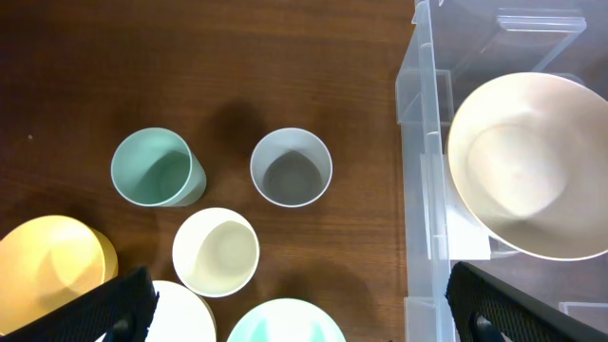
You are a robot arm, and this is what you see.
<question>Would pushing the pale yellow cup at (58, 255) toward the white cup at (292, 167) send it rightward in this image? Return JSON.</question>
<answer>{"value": "yes"}</answer>
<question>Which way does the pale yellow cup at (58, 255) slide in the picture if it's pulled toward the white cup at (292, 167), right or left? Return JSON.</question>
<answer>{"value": "right"}</answer>
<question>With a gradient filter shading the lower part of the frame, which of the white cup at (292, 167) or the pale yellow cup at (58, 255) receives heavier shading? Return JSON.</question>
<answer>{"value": "the pale yellow cup"}</answer>
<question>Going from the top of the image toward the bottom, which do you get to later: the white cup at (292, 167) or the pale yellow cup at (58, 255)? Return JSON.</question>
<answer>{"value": "the pale yellow cup"}</answer>
